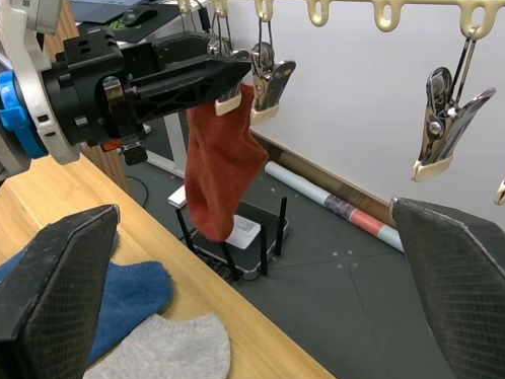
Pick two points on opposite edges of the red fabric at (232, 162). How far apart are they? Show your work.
True size ≈ 6.5 cm
Opposite edges: (187, 161), (261, 164)
Size in the image = √((261 − 187)² + (164 − 161)²) = 74 px
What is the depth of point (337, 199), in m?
1.219
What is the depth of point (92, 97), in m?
0.208
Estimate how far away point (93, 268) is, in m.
0.086
